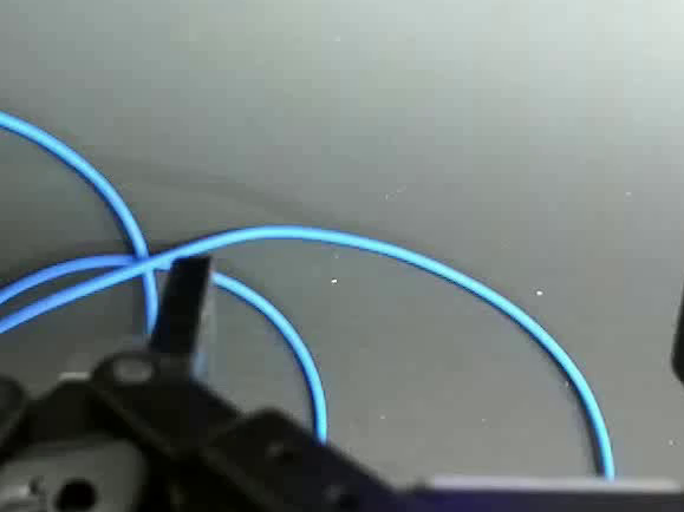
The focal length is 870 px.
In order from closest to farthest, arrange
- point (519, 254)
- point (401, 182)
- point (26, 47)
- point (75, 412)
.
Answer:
point (75, 412)
point (26, 47)
point (401, 182)
point (519, 254)

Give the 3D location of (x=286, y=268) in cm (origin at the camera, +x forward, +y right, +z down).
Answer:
(44.8, -2.9, 0.6)

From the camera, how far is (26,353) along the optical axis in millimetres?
420

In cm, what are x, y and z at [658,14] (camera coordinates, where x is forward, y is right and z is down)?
(47.4, 17.1, -13.2)

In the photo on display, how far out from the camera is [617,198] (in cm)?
49.5

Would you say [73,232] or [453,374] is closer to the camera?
[73,232]

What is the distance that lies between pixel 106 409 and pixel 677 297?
1.550 ft

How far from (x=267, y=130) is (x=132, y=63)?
73 millimetres

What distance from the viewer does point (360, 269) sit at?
1.511ft

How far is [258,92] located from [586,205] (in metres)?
0.197

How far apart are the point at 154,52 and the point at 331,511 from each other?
1.148 feet

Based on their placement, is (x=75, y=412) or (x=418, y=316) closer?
(x=75, y=412)

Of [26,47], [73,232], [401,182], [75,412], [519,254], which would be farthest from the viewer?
[519,254]

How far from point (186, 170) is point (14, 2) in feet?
0.362

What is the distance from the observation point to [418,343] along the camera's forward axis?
0.482 metres

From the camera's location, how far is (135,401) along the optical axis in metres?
0.109

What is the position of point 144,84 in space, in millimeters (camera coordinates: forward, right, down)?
(404, -94, -82)

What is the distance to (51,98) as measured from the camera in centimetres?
39.3

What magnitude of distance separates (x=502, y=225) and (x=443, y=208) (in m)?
0.037

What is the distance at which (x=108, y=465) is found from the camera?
113 mm

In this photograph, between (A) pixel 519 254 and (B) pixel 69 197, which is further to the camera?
(A) pixel 519 254

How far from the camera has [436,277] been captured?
0.475 metres

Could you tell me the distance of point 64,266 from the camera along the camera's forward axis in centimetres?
41.3
